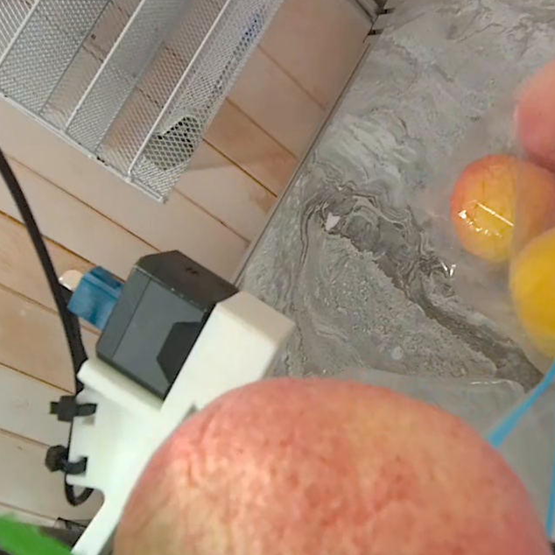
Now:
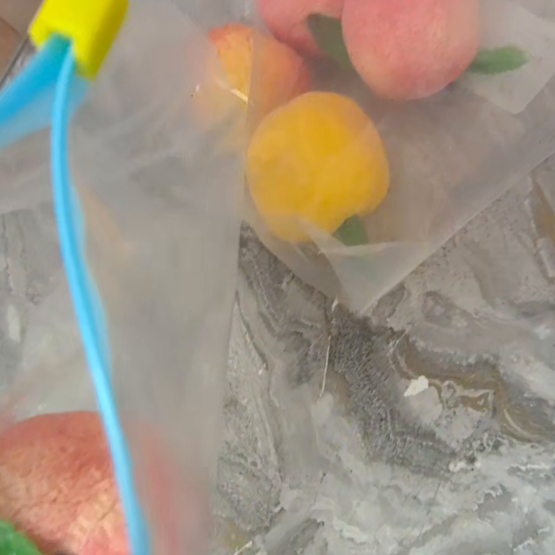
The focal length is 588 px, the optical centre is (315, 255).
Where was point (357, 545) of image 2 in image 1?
out of view
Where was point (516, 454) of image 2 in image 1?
out of view
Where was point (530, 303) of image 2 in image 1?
out of view
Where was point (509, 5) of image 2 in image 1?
out of view
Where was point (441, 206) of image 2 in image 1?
out of view
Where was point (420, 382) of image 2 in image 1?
out of view
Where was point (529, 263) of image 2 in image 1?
out of view
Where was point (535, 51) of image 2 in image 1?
out of view
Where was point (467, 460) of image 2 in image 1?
out of view
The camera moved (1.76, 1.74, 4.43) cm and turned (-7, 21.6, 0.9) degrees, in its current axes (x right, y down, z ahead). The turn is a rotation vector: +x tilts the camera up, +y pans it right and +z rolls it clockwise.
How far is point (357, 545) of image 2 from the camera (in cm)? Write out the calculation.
In image 1: out of view, so can't triangulate
Depth by eye ≈ 27.3 cm
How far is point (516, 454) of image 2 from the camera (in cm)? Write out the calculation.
In image 1: out of view, so can't triangulate
Depth by eye ≈ 25.6 cm
